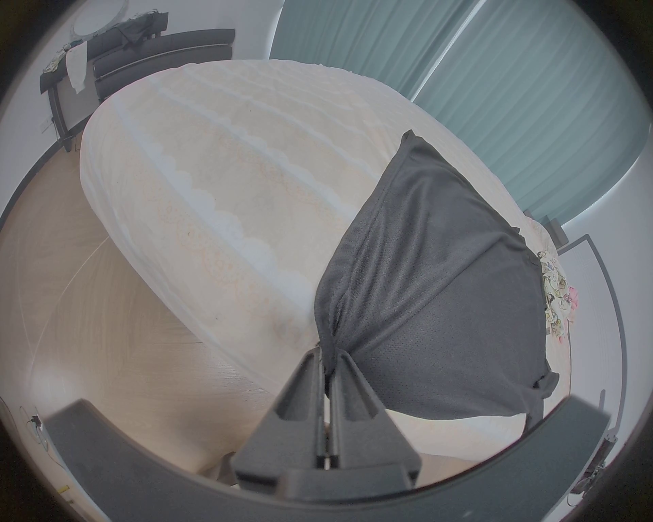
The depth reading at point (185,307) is 0.100 m.
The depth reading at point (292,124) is 0.176 m.
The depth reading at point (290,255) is 0.108 m.
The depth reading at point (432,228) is 0.158 m.
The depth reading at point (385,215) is 0.147 m.
